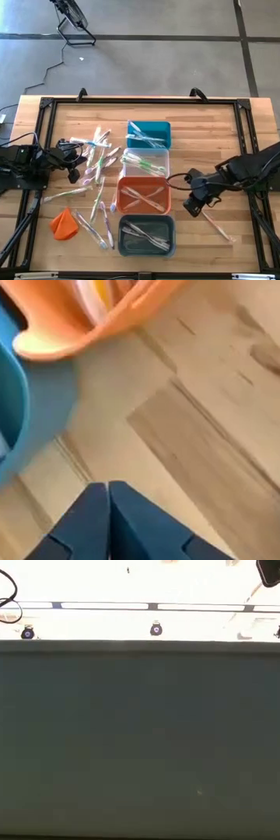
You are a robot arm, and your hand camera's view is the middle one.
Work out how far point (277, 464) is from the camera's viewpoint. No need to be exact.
0.23 m

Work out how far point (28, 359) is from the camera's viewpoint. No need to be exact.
0.18 m

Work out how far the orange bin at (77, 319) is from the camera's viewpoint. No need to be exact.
0.23 m

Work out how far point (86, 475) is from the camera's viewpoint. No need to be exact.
0.26 m

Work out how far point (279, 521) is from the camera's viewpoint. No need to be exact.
0.23 m

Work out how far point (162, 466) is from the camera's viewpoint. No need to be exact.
0.25 m

